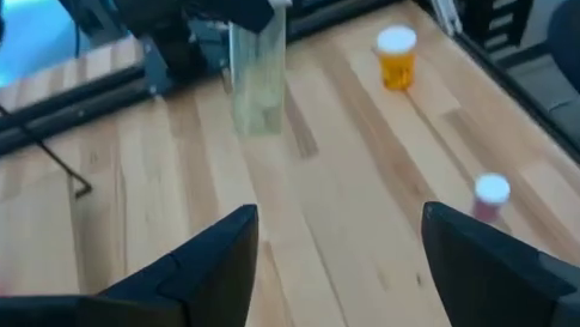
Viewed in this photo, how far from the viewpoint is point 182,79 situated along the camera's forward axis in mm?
568

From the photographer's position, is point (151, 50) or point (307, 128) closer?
point (307, 128)

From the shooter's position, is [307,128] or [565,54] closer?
[307,128]

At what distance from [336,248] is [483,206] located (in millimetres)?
142

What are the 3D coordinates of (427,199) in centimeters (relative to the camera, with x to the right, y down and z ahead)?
(14.1, 3.7, 39.2)

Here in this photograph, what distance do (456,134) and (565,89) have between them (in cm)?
57.3

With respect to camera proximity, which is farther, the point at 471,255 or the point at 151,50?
the point at 151,50

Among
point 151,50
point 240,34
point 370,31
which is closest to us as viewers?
point 240,34

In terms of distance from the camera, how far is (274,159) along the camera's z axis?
468 millimetres

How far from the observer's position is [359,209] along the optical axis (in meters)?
0.405

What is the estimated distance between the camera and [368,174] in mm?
427

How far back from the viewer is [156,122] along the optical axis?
556 mm

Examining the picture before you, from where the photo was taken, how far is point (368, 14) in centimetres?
58.9

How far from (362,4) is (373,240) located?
38.2 centimetres

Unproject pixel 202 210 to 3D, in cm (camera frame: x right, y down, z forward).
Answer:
(-10.0, 5.3, 45.0)

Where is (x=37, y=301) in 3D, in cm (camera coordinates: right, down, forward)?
(-2.3, 1.3, 3.7)

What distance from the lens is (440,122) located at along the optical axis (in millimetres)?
444

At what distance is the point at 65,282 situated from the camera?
38.4 cm

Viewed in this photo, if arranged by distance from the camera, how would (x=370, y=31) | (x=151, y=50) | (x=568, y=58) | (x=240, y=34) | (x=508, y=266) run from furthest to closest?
(x=568, y=58) → (x=151, y=50) → (x=370, y=31) → (x=240, y=34) → (x=508, y=266)

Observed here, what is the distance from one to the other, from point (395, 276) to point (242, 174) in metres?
0.211

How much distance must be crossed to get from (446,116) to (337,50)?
0.192 meters

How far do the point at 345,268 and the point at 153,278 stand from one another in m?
0.327

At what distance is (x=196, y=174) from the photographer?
1.588 feet
